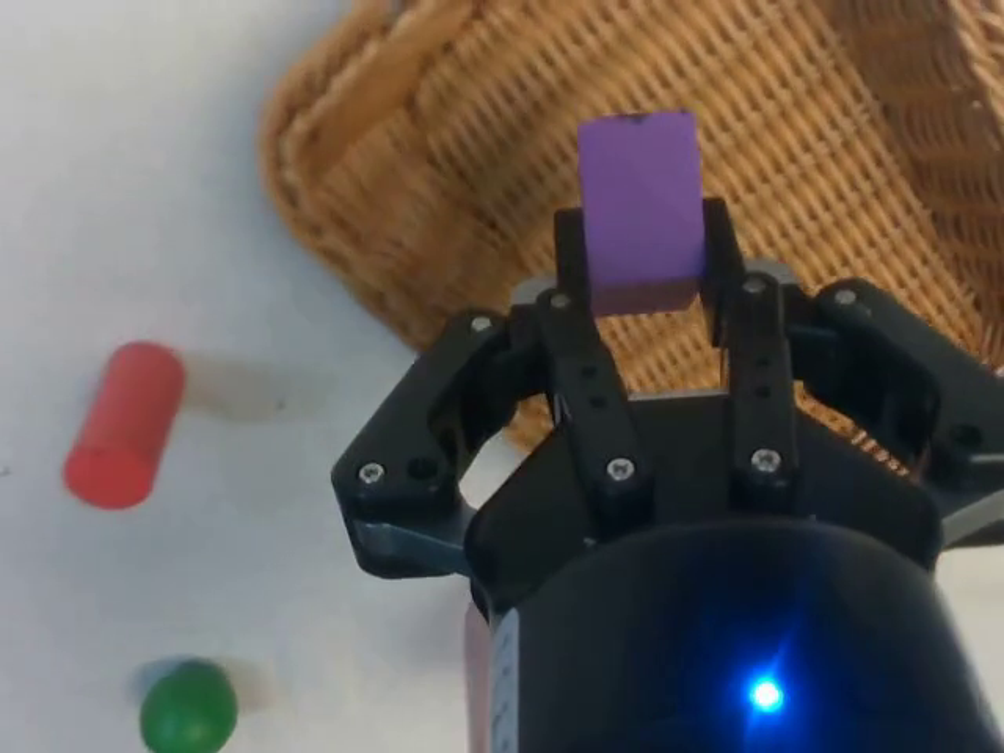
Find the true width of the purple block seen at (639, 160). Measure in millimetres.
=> That'd be about 25 mm.
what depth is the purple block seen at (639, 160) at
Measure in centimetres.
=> Around 20 cm.
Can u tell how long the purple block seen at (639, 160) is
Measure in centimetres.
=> It's about 4 cm long.
